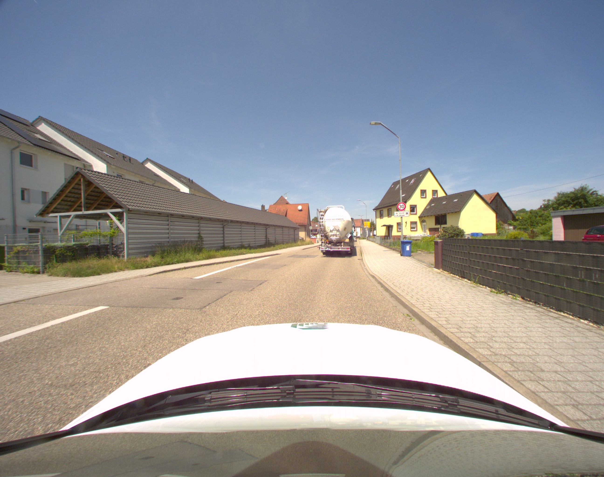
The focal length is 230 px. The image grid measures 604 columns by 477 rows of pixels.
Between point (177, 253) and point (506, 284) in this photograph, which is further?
point (177, 253)

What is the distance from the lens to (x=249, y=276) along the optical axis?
907 cm

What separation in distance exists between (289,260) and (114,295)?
9.96m

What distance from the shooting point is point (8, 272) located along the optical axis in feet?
29.2

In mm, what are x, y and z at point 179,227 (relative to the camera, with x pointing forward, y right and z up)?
(13875, -7775, 592)

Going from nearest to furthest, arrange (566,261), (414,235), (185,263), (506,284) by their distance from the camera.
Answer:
1. (566,261)
2. (506,284)
3. (185,263)
4. (414,235)

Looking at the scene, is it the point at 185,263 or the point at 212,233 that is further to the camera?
the point at 212,233

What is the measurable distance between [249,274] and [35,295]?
5.89 metres

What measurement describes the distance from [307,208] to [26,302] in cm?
4790

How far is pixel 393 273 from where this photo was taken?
8.84 meters

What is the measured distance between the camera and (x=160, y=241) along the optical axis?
1252 centimetres

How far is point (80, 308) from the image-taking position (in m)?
4.98

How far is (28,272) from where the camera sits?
876 centimetres

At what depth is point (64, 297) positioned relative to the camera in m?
5.81

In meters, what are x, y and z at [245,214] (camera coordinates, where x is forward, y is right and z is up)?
(23.58, -6.32, 2.30)

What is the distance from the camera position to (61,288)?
678cm

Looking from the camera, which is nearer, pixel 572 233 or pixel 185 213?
pixel 185 213

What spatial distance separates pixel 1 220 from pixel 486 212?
160 ft

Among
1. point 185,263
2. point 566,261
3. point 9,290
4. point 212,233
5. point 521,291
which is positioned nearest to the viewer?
point 566,261

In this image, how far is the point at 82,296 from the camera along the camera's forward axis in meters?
5.97

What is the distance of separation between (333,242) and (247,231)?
9531mm

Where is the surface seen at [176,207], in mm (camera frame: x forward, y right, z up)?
(14115, -8123, 1805)

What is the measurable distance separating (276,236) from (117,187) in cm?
1853
